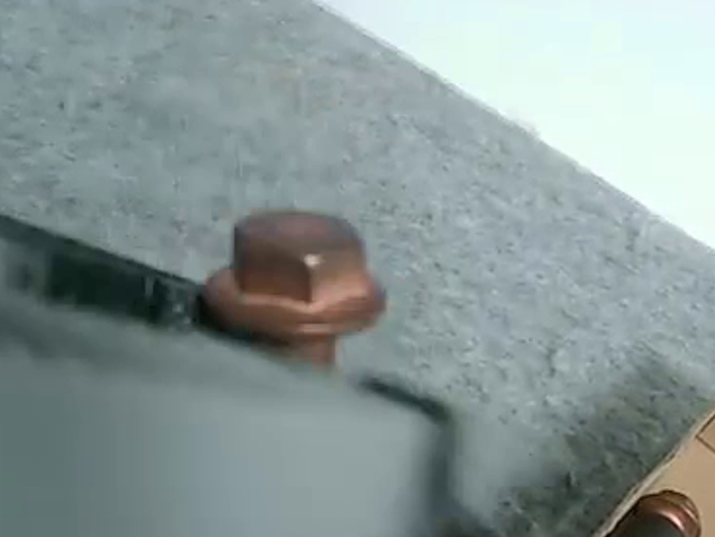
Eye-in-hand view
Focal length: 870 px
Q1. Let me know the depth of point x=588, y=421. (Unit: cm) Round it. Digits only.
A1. 31

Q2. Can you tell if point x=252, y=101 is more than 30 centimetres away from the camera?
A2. yep

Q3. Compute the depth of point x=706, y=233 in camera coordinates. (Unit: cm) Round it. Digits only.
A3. 45

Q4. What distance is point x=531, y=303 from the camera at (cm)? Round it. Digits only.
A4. 36

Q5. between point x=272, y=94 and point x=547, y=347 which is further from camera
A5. point x=272, y=94

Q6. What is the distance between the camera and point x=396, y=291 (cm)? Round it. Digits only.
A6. 33

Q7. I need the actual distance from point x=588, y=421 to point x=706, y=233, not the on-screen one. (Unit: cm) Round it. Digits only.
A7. 18

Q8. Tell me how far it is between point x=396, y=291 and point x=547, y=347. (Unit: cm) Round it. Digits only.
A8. 6

